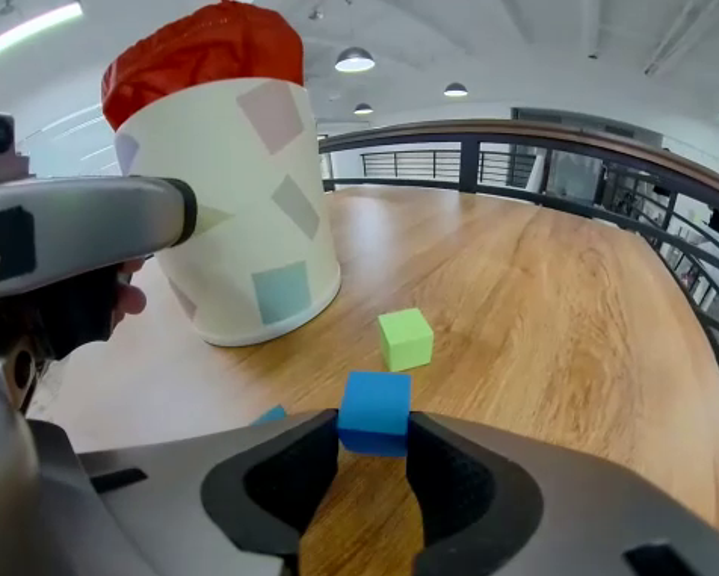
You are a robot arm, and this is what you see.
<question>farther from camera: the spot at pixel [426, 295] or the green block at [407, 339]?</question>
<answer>the spot at pixel [426, 295]</answer>
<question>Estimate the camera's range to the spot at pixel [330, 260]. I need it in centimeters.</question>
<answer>23.0 centimetres</answer>
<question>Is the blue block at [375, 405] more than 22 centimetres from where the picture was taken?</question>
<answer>nope</answer>
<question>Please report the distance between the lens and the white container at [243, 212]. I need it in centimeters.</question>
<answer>14.9 centimetres</answer>
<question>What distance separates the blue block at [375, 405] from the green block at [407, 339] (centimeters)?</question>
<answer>5.4 centimetres</answer>
